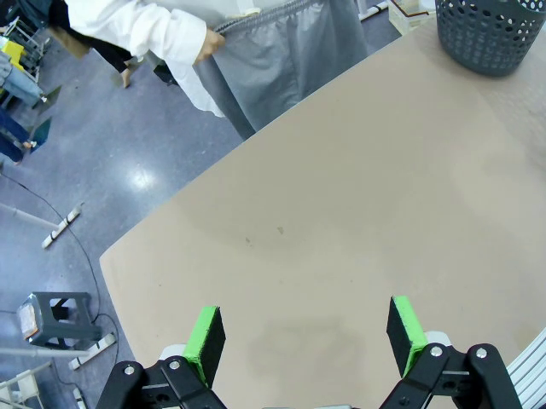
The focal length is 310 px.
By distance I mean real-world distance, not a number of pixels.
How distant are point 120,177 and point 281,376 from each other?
1775 mm

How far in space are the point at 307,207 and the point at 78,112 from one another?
2.622 metres

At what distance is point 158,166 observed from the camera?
175.4cm

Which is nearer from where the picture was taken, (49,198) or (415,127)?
(415,127)

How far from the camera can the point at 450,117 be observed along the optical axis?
0.468 metres

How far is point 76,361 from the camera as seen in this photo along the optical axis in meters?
1.520

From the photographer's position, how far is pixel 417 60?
1.702 ft

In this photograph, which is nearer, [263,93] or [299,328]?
[299,328]

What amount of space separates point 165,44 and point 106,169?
5.527ft

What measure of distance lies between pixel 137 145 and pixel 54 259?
1.062m

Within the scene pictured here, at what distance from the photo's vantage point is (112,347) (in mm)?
1501

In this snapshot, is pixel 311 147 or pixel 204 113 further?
pixel 204 113

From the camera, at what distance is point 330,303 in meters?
0.443

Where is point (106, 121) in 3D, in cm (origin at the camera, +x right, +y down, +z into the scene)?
(-126.6, -66.2, 206.2)

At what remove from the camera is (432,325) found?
38.6cm

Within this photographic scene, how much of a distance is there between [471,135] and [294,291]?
402 millimetres

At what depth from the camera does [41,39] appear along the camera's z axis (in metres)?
3.285

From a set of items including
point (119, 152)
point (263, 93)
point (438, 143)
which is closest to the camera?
point (438, 143)

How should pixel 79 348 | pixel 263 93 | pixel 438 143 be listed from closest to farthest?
pixel 438 143 < pixel 263 93 < pixel 79 348

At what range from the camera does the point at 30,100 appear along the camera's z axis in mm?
2483

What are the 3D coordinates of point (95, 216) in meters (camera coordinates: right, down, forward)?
(-1.156, 0.059, 1.803)

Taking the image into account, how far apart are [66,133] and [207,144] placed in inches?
60.56

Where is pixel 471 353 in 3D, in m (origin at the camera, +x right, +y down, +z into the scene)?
(0.067, 0.049, 0.080)
